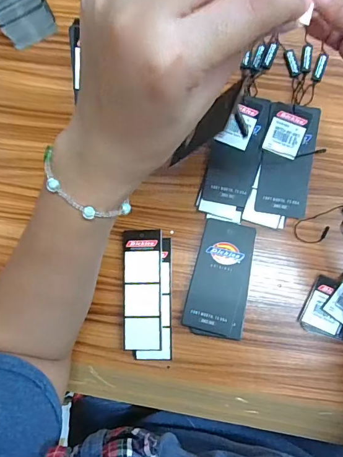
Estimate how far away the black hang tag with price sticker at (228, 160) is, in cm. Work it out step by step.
Opposite edges: (250, 96), (224, 205)
Actual size ≈ 11.2 cm
Apparent size = √((250 − 224)² + (205 − 96)²) = 112 px
Focal length ≈ 370 px
Distance = focal length × actual size ÷ apparent size = 370 × 11.2 ÷ 112 = 37.0 cm
